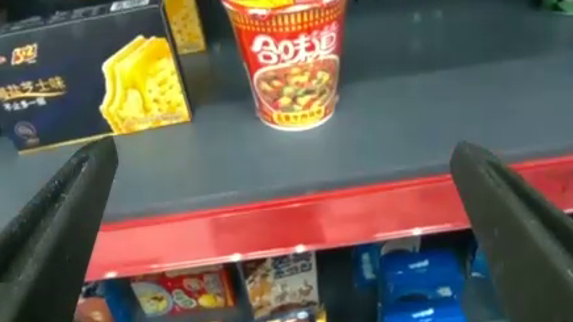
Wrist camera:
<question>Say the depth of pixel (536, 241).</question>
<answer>About 9.2 centimeters.</answer>
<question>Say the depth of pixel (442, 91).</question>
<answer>About 38.3 centimeters.</answer>
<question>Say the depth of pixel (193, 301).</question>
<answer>About 62.7 centimeters.</answer>
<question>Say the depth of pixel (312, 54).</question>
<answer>About 31.0 centimeters.</answer>
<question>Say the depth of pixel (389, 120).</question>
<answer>About 35.6 centimeters.</answer>
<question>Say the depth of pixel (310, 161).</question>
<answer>About 32.3 centimeters.</answer>
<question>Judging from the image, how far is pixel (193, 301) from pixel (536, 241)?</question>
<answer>About 59.8 centimeters.</answer>
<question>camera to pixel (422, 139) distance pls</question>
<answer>About 33.3 centimeters.</answer>
